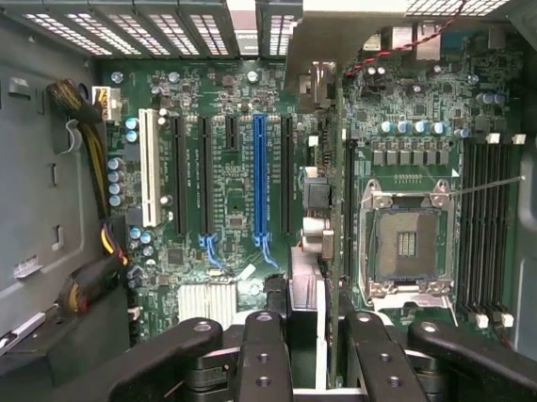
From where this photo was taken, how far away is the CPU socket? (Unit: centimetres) 29.6
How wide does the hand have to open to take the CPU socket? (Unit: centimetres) 7.8
